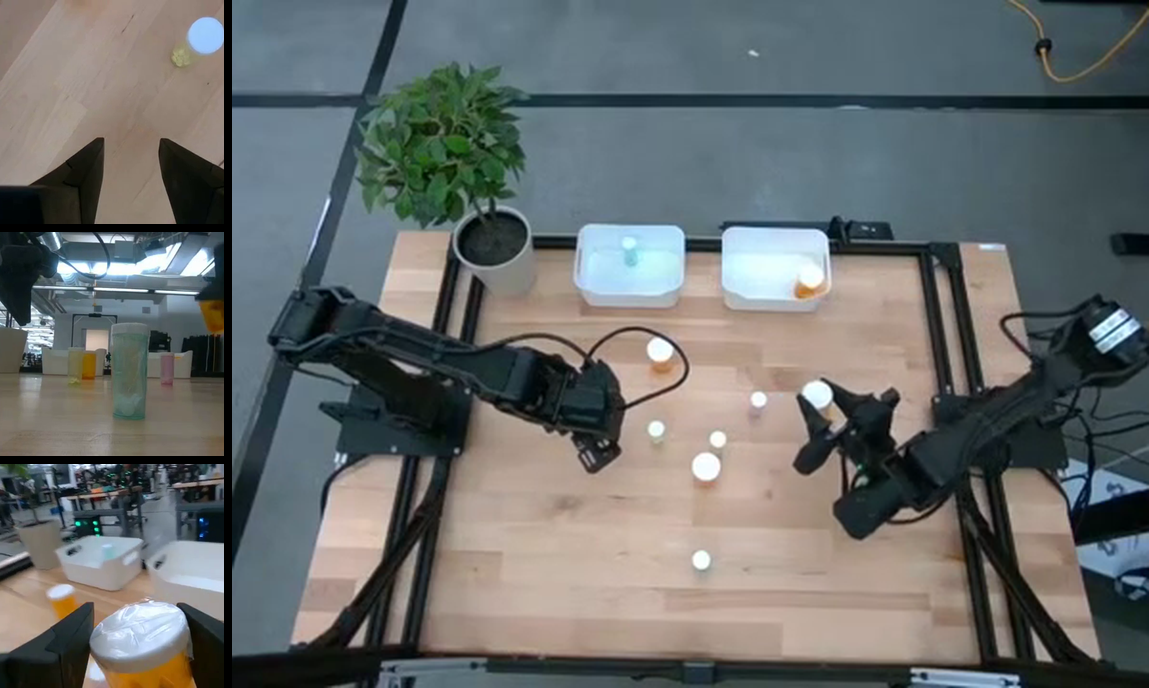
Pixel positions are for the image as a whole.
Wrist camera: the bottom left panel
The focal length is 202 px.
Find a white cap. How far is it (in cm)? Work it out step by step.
Location: (140, 631)
Edges: (91, 653), (186, 621)
Size in the image = √((186 − 91)² + (653 − 621)²) = 100 px
Real size ≈ 4.2 cm
Distance from the camera = focal length × real size ÷ size in the image = 202 × 4.2 ÷ 100 = 8.5 cm
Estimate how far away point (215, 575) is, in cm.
43.4
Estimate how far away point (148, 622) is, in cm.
8.9
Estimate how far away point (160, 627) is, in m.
0.08
